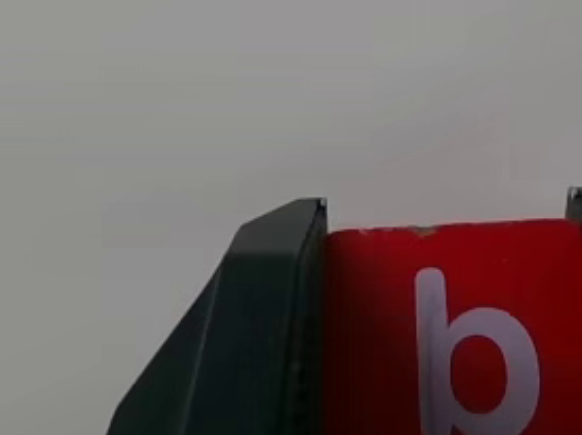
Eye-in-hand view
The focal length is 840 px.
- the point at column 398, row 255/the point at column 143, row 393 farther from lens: The point at column 398, row 255
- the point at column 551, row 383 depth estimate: 8 cm
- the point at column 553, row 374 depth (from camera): 8 cm
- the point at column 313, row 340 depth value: 8 cm
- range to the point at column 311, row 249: 8 cm
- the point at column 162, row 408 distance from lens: 7 cm
